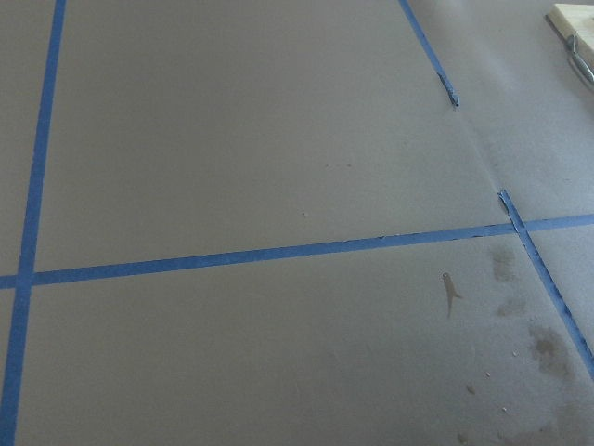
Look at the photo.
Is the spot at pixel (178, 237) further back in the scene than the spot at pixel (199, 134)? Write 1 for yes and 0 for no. 0
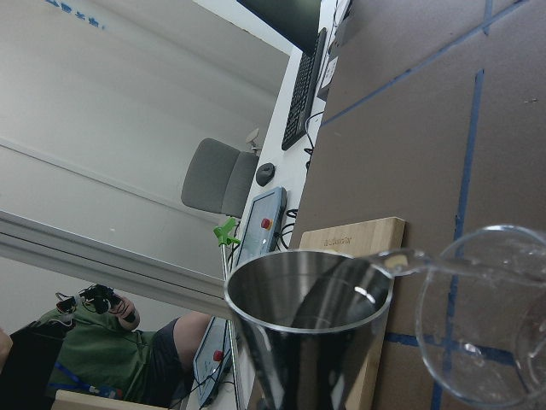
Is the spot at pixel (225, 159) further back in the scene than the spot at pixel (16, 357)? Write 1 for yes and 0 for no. 1
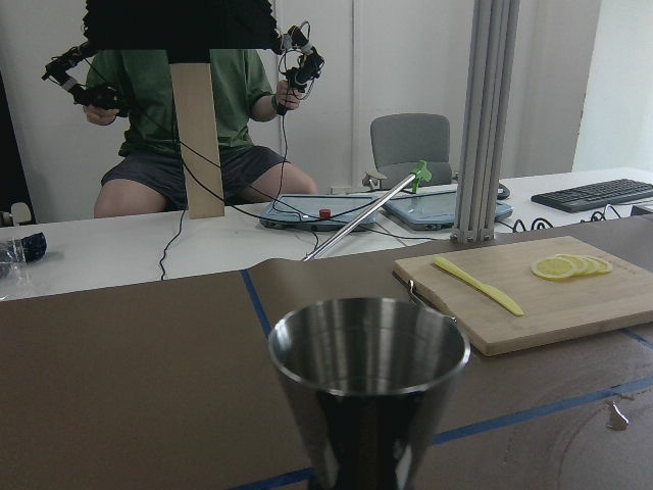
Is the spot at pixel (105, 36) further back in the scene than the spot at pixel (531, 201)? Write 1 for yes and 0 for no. 0
